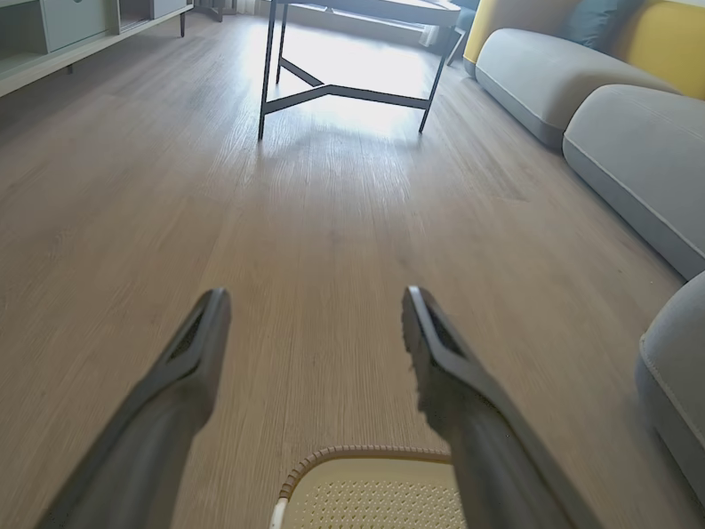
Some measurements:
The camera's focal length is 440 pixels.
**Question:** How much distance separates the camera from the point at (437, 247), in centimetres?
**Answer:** Roughly 107.3 centimetres from the viewpoint.

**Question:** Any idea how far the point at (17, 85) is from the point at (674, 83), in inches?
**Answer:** Approximately 91.7 inches.

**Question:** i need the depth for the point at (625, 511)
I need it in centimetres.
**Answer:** Maybe 62.3 centimetres.

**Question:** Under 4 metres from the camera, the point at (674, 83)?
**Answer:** Yes.

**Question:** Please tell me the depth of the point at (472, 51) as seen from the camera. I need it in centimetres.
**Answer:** About 266.0 centimetres from the camera.

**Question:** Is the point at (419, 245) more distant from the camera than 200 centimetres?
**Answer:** No.

